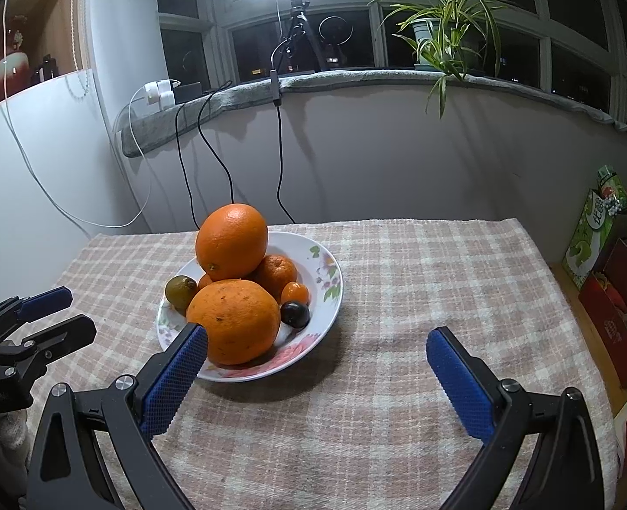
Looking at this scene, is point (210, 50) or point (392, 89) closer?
point (392, 89)

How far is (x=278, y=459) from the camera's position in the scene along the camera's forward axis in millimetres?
142

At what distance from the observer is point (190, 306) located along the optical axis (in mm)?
188

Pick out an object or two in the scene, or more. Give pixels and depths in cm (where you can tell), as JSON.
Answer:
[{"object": "checked tablecloth", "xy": [422, 272], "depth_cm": 26.5}, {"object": "green kiwi", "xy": [180, 291], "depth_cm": 22.2}, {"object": "green packet", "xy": [595, 225]}, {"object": "flowered white plate", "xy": [329, 259], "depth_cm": 25.2}, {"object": "dark plum", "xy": [295, 314], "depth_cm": 21.0}]

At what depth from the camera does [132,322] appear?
10.17 inches

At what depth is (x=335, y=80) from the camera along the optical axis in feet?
1.251

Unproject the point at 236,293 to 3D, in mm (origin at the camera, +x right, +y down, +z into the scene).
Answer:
(-55, 28, 185)

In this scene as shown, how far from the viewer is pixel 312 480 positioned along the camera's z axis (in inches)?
5.00

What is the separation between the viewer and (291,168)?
0.506m

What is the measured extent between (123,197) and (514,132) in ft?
3.007

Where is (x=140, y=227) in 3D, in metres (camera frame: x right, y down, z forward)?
(-0.481, -0.075, 0.628)

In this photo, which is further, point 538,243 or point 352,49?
point 352,49

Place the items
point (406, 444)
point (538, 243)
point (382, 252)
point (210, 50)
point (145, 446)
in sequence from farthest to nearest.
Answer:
point (210, 50) > point (538, 243) > point (382, 252) > point (406, 444) > point (145, 446)

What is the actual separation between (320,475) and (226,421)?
8.1cm

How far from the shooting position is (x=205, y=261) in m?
0.214

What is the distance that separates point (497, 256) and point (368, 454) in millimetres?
255

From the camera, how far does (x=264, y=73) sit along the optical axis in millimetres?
1042

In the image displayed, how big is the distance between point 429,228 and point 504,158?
0.295 meters
